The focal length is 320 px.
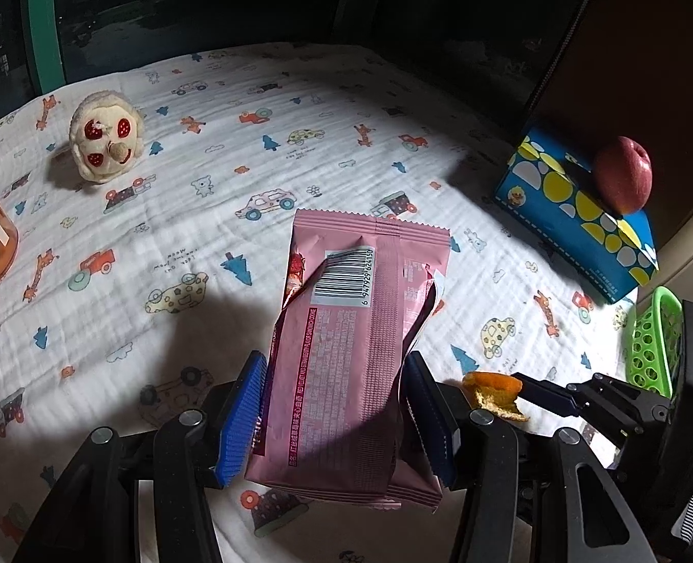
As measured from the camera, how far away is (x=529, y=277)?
283 millimetres

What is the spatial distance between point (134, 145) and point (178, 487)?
0.30 metres

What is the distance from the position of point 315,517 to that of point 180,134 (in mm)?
374

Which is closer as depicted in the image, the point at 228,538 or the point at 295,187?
the point at 228,538

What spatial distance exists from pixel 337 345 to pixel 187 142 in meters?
0.30

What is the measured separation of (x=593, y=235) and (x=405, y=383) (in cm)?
30.6

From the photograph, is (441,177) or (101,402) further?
(441,177)

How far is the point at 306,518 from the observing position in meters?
0.14

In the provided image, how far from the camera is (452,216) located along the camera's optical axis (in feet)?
1.00

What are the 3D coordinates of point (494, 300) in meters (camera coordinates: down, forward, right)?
(0.017, 0.257, 0.131)

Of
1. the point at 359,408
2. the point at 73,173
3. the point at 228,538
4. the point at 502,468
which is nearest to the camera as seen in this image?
the point at 502,468

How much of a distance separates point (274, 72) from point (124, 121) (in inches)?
11.85

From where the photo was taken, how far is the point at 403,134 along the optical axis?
378mm

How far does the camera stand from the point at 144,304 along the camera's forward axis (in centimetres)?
18.6

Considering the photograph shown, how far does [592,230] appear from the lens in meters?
0.26

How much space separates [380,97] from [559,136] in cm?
28.1

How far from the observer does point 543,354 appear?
0.24m

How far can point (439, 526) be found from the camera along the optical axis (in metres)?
0.15

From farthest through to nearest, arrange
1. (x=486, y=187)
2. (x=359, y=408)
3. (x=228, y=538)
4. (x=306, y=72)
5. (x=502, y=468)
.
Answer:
(x=306, y=72) > (x=486, y=187) > (x=228, y=538) > (x=359, y=408) > (x=502, y=468)

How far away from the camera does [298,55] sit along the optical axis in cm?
45.9

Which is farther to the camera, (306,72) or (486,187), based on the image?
(306,72)

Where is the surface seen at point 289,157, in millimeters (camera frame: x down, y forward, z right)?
(-127, 301, -57)

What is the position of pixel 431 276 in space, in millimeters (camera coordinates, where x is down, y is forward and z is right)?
(-2, 134, 37)
